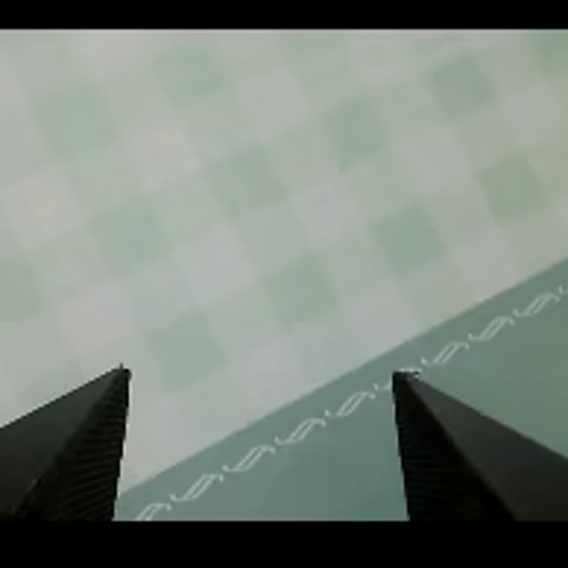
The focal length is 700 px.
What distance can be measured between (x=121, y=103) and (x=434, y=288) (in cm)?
22.4

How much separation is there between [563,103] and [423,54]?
0.101m

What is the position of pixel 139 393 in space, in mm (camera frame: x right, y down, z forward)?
(-85, 64, 410)

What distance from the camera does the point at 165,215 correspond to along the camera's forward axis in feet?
1.384

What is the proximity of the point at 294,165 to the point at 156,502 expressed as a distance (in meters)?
0.219

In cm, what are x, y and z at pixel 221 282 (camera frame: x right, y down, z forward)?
(-3.8, -0.1, 42.4)

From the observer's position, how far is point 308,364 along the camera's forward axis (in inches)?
16.86

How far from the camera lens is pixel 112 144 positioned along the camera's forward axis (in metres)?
0.420

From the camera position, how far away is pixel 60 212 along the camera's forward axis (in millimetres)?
412

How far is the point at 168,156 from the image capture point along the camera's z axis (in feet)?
1.396

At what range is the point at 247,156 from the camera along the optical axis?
434mm

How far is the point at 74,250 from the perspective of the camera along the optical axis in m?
0.411

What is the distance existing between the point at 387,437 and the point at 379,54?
24.4 cm

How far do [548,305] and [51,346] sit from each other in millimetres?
311

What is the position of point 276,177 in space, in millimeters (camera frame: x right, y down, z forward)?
(-5, -66, 436)

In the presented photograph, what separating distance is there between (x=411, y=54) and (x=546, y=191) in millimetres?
126

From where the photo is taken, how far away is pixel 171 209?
0.423m

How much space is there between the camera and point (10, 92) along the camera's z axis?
41.4 centimetres
